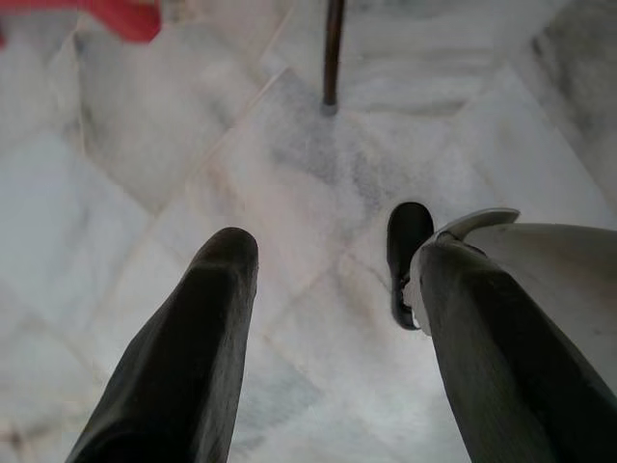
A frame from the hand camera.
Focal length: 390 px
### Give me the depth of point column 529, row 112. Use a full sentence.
The estimated depth of point column 529, row 112 from the camera is 589 millimeters.

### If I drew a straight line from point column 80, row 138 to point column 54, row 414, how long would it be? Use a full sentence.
The distance of point column 80, row 138 from point column 54, row 414 is about 505 millimeters.

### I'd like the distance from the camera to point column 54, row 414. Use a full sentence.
Measured from the camera, point column 54, row 414 is 717 millimeters away.

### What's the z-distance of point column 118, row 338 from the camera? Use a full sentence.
Point column 118, row 338 has a depth from the camera of 688 millimeters.

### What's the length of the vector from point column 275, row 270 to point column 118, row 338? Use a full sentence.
The distance separating point column 275, row 270 and point column 118, row 338 is roughly 310 millimeters.

